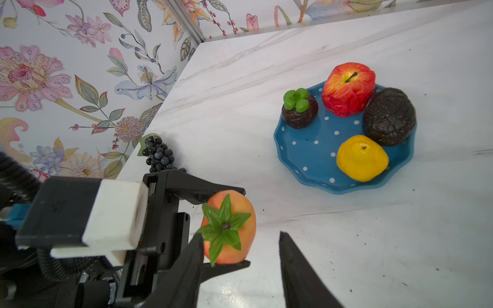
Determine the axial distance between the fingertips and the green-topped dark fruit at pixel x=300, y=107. 8.5 inches.
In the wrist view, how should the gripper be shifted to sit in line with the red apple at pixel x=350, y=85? Right by 6.1 inches, then up by 2.1 inches.
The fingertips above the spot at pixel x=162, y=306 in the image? Yes.
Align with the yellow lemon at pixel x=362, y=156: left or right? Right.
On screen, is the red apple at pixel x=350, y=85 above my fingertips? Yes.
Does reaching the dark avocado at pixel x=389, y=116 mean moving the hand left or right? Right.
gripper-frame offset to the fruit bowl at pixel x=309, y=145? Right by 4.7 inches, then down by 1.8 inches, then forward by 8.4 inches.
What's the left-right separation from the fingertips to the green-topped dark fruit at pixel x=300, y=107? Right by 3.7 inches.
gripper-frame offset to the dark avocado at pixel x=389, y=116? Right by 7.3 inches, then up by 0.9 inches, then forward by 5.9 inches.
